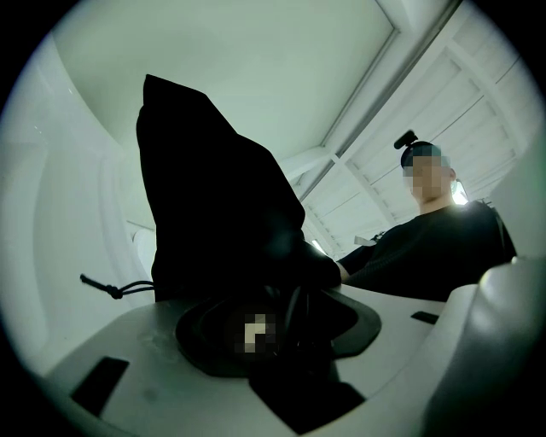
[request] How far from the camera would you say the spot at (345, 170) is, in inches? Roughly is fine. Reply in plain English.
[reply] The range from the camera to the spot at (345, 170) is 64 in.
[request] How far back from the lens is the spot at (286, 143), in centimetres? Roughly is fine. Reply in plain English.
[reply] The range from the camera to the spot at (286, 143) is 111 cm.
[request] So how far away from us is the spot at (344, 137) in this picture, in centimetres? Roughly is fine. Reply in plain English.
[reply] In camera coordinates, the spot at (344, 137) has a depth of 129 cm.
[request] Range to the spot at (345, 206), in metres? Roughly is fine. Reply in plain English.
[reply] Seen from the camera, the spot at (345, 206) lies at a depth of 2.24 m.
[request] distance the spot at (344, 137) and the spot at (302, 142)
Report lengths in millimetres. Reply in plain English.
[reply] Measured in 3D, the distance from the spot at (344, 137) to the spot at (302, 142) is 562 mm.
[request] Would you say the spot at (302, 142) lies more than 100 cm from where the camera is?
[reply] yes
